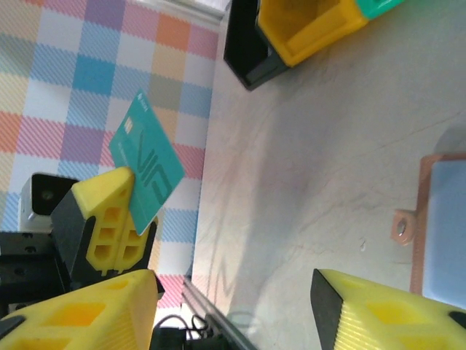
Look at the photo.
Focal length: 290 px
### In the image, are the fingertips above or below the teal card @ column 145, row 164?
below

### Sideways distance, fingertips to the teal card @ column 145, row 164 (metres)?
left by 0.053

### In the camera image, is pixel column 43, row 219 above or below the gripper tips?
above

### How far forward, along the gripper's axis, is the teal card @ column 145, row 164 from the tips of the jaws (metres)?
0.091

